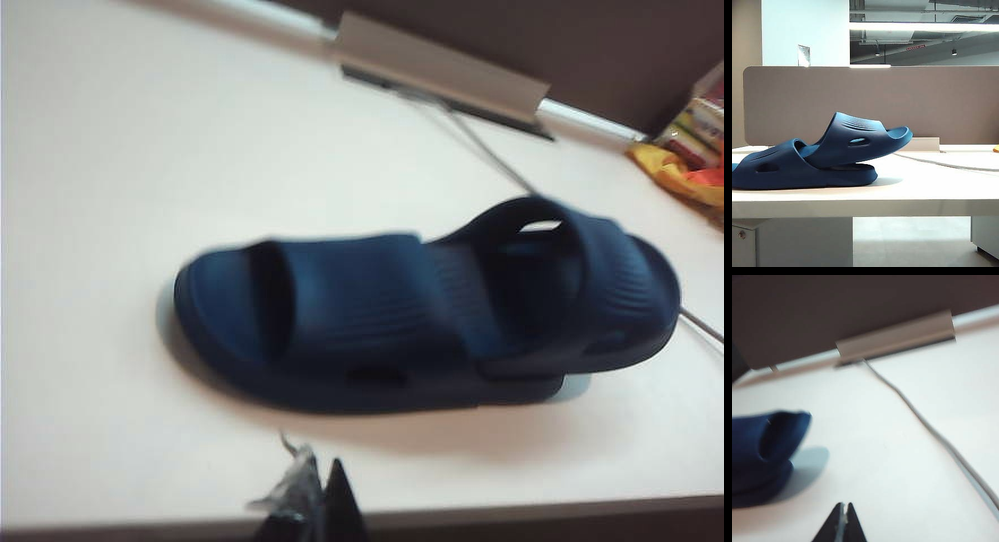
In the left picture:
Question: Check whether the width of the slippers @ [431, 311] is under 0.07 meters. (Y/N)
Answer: N

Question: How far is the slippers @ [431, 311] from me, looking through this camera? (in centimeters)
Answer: 28.9

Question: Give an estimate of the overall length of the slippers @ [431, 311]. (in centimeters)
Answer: 31.3

